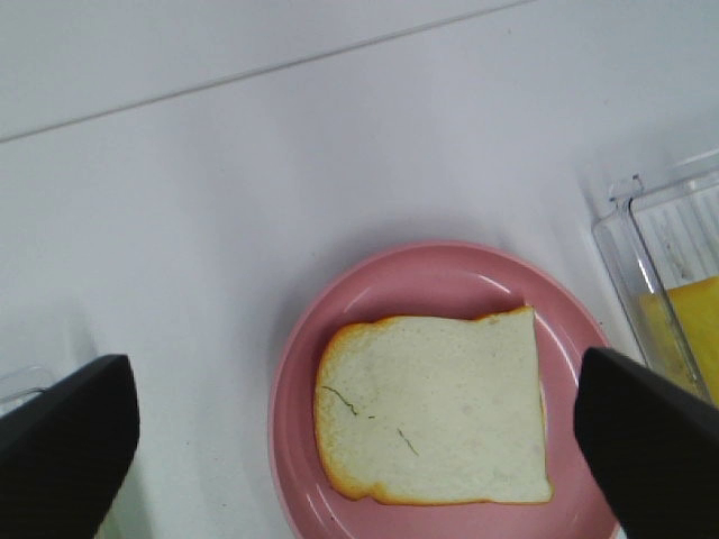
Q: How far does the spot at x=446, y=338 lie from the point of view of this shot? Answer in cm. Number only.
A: 32.0
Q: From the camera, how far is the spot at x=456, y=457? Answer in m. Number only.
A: 0.306
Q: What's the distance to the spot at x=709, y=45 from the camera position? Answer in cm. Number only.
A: 40.2
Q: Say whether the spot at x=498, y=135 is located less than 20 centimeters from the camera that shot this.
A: No
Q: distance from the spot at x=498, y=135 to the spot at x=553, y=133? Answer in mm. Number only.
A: 38
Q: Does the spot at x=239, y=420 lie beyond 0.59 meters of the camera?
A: No
